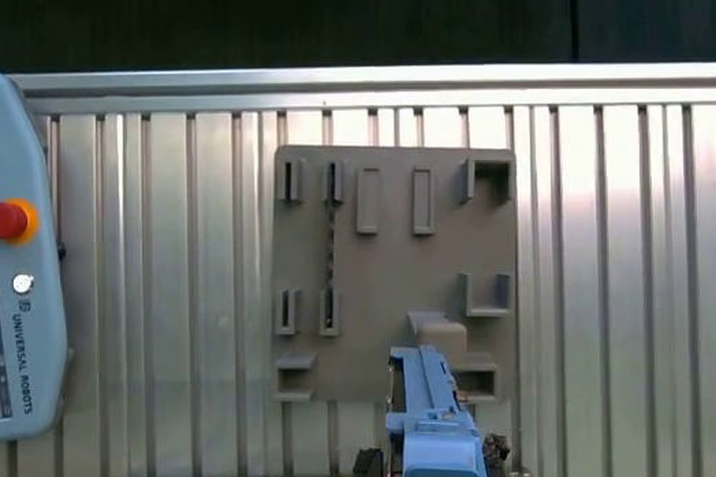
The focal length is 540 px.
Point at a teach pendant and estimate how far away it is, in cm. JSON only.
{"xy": [2, 297], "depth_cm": 42.4}
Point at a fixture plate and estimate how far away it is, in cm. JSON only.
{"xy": [396, 269], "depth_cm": 46.1}
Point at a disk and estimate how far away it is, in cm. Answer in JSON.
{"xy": [431, 442], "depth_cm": 13.1}
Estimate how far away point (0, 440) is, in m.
0.428
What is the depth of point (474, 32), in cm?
130.4
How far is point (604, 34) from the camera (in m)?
1.316
